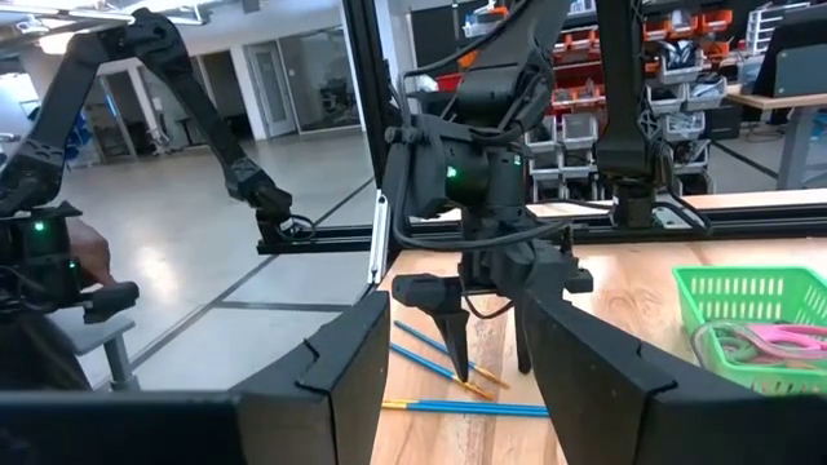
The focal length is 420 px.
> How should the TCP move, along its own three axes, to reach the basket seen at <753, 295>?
Right by 31.7 cm; down by 14.1 cm; forward by 26.0 cm.
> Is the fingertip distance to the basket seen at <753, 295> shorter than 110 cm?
Yes.
